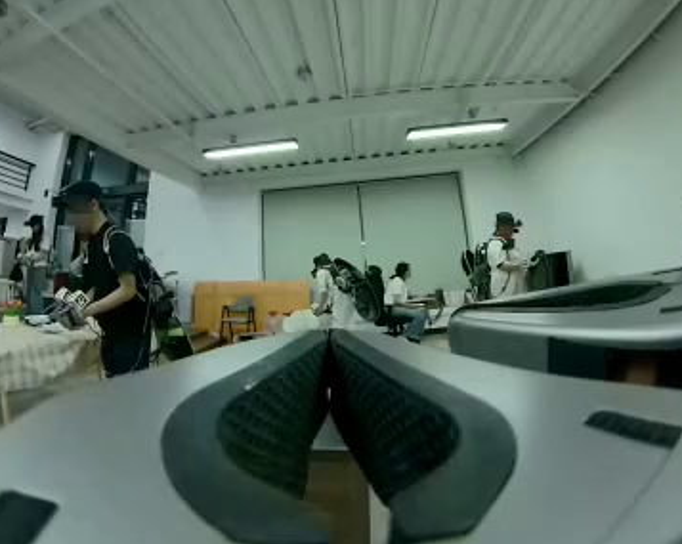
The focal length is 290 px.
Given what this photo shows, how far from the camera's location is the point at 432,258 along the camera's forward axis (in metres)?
5.192

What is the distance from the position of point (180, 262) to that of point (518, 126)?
6.708 meters

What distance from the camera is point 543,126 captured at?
3536 millimetres

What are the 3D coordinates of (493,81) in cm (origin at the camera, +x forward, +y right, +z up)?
(268.5, 186.5, 213.4)

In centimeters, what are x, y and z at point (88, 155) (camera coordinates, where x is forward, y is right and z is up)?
(529.8, -627.4, 248.7)

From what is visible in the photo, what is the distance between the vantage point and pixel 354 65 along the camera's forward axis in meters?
2.339

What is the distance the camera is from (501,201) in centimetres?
495.0

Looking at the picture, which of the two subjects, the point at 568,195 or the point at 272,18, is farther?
the point at 568,195

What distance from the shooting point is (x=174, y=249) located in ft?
17.506

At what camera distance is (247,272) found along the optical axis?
5286 millimetres

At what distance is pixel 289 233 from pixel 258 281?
103.8 cm

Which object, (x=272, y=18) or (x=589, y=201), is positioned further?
(x=589, y=201)

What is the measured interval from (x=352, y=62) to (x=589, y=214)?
12.733 feet

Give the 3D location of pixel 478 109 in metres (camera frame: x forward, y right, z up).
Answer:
(3.379, 1.971, 2.154)

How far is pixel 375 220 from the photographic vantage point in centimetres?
521.9

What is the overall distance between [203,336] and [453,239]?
4.760m

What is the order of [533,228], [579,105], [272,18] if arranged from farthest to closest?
[533,228] > [579,105] > [272,18]

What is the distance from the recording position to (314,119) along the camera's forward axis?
9.734ft

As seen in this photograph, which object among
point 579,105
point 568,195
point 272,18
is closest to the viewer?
point 272,18

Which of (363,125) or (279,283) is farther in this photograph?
(279,283)

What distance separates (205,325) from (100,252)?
4139 mm

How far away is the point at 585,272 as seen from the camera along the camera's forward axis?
12.243ft

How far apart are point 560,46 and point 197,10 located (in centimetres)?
352.9
